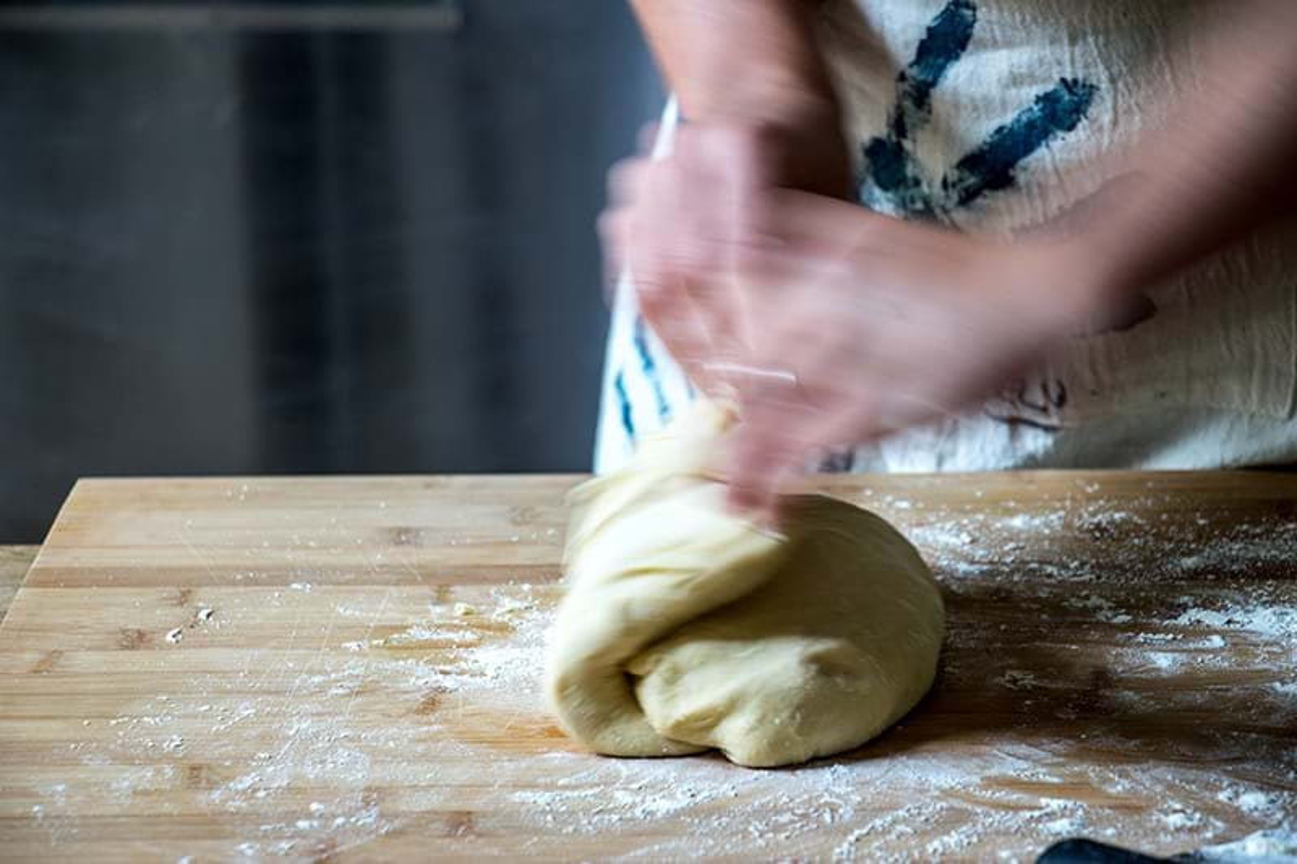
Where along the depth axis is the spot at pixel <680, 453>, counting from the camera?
The depth is 1.21 m.
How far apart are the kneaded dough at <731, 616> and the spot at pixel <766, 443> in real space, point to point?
It's about 0.09 m.
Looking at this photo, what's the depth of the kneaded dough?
Depth: 1.14 m.
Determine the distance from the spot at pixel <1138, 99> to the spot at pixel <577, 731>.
Estimated: 0.45 m.
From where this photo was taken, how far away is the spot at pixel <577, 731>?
1.13 m or so.
